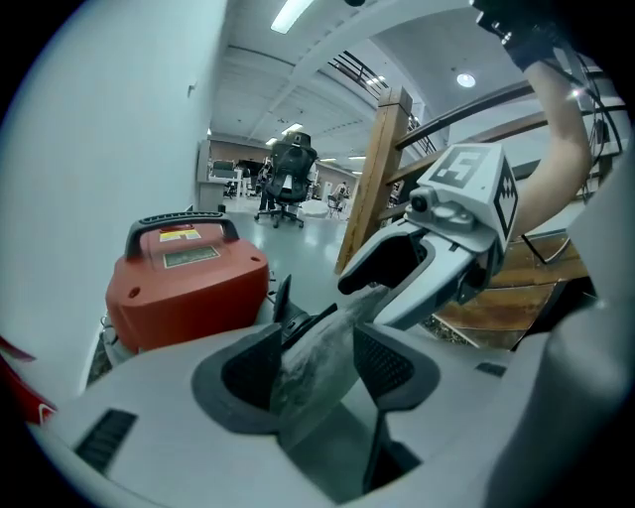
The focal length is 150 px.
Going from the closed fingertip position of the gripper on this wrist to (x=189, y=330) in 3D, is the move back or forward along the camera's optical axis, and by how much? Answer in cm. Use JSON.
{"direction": "back", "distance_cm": 1.8}

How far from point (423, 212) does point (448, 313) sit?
2.701ft

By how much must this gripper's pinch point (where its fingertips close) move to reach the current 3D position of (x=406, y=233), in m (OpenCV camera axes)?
(0.084, -0.073, 0.031)

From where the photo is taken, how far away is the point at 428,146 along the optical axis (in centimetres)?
387.4

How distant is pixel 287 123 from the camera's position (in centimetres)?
354.3

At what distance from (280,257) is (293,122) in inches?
177.22

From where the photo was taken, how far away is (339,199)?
471.1 centimetres

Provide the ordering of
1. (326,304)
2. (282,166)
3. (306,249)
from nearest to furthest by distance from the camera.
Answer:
(326,304), (306,249), (282,166)

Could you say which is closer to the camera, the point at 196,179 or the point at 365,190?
the point at 365,190

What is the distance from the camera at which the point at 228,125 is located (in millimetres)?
3607

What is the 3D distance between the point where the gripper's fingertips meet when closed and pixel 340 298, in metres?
0.759

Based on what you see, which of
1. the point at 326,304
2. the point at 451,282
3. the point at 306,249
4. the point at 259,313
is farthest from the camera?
the point at 306,249

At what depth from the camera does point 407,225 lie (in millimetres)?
150

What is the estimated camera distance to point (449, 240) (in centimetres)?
10.0

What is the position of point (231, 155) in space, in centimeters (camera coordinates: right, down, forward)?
(-317.9, -365.1, 460.2)

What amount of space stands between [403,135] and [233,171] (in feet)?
15.882

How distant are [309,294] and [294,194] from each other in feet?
4.444

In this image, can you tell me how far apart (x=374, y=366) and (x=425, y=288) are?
0.201 ft

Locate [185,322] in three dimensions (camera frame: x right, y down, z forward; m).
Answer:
(-0.104, 0.056, 0.089)

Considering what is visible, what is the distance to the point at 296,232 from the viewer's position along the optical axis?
1839mm

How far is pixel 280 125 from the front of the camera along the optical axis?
3.675 metres

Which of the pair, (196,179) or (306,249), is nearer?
(306,249)

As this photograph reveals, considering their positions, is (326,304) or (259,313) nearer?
(259,313)

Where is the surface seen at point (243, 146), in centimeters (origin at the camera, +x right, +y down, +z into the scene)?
(-275.6, -401.8, 464.3)

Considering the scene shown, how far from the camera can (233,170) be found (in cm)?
393.3

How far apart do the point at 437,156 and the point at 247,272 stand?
0.884 m

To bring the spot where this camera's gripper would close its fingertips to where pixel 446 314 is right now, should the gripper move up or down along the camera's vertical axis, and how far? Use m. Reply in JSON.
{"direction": "down", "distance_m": 0.267}
